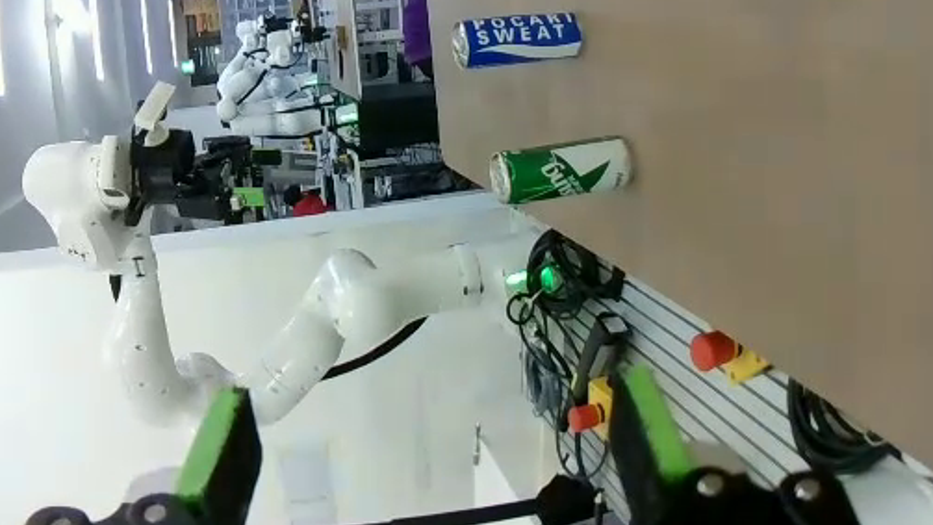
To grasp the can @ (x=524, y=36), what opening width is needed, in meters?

0.050 meters

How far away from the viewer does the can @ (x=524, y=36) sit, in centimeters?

68.2 centimeters

